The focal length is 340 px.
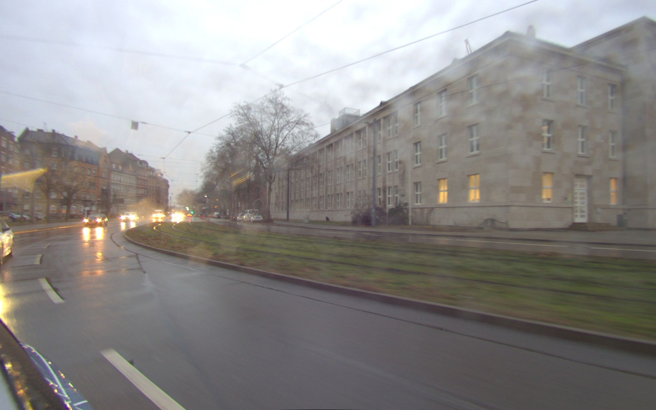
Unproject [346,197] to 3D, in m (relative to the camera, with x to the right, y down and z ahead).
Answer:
(3.07, -0.74, 45.11)

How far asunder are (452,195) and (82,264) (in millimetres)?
23688

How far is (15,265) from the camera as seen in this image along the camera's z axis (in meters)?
10.1

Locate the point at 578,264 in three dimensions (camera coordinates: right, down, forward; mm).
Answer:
(6767, 1557, 9030)

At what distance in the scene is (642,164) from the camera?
82.7ft

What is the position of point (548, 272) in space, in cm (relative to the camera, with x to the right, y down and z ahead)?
(516, 153, 778)

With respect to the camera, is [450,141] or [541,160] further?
[450,141]

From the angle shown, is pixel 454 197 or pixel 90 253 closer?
pixel 90 253

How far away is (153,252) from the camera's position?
12.8 m

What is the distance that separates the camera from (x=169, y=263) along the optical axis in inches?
396

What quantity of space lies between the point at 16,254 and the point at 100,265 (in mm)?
5990

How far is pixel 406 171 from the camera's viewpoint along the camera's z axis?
32.0 meters

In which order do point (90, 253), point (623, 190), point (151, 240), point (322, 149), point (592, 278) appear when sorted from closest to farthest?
point (592, 278) < point (90, 253) < point (151, 240) < point (623, 190) < point (322, 149)

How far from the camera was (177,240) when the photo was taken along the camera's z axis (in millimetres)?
16977

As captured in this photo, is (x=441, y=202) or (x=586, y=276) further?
(x=441, y=202)

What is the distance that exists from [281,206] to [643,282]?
71.0m

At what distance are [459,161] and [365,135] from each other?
50.8 feet

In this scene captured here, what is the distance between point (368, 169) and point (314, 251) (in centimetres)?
2785

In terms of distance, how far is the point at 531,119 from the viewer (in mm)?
22486

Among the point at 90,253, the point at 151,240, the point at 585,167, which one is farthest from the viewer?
the point at 585,167

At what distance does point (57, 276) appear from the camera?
8290 millimetres

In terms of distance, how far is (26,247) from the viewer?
51.4 ft

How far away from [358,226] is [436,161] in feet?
27.7
